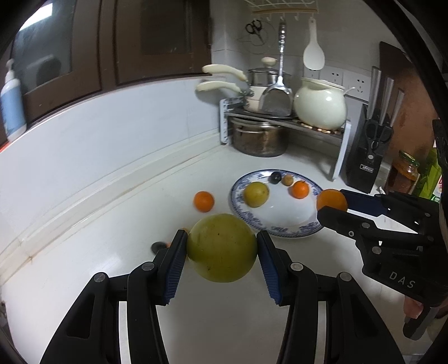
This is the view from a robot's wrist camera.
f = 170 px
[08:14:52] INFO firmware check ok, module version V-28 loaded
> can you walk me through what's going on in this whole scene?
a black robot gripper is holding a big round green-yellow fruit over a white kitchen counter, and another black arm on the right has something round and orange. there's a plate with a few fruits on the counter, plus some loose ones next to it. behind that are pots on a small rack, hanging utensils and dark wooden cabinets.
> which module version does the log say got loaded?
the log says version V-28 was loaded.
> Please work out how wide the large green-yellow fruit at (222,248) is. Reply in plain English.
Probably around 0.042 metres.
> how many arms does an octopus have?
an octopus has eight arms.
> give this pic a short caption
robot grippers handling fruit at a white kitchen counter.
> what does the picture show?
it shows black robot arms holding round fruits in a kitchen, with a plate of fruit, pots and utensils on and around a white counter.
